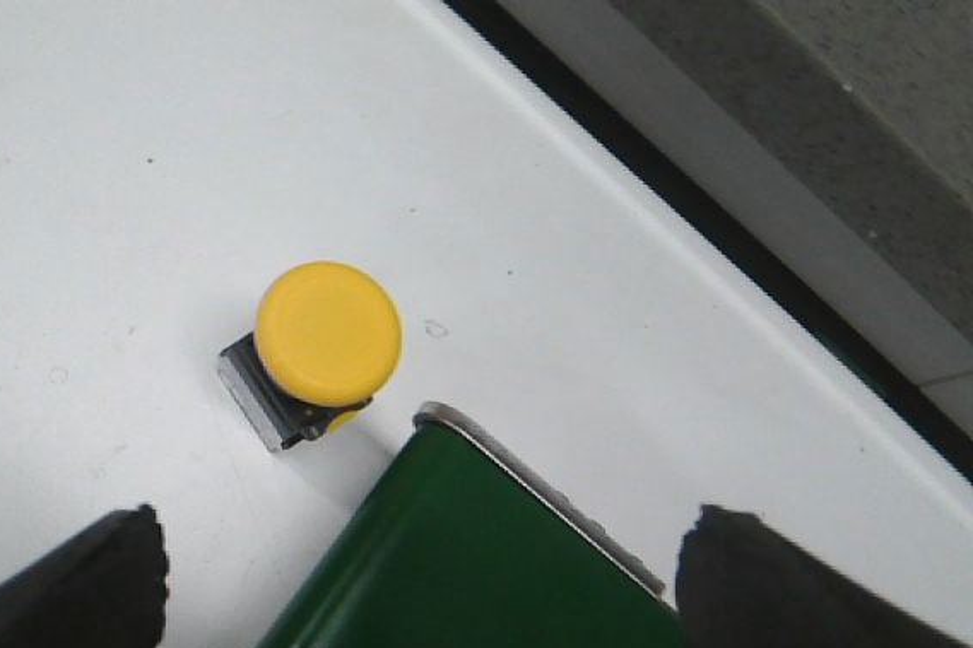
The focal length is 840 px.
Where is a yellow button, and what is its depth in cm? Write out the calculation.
Pixel: (329, 337)
Opposite edges: (255, 334), (400, 334)
Size in the image = 400 − 255 = 145 px
Real size ≈ 3.7 cm
Distance = focal length × real size / size in the image = 840 × 3.7 / 145 = 21.4 cm
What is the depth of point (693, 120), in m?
0.330
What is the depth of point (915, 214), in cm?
29.5
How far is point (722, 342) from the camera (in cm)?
34.9
